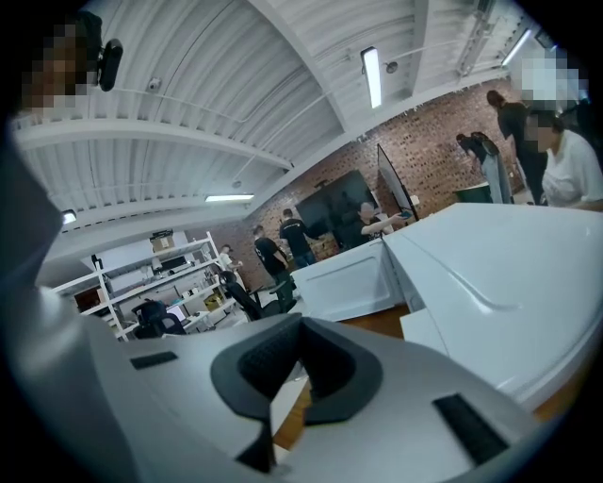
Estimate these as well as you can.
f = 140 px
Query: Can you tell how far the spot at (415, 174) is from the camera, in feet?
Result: 7.3ft.
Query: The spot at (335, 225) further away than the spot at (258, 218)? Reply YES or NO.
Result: NO.
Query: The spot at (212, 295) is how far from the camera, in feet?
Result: 7.8ft.
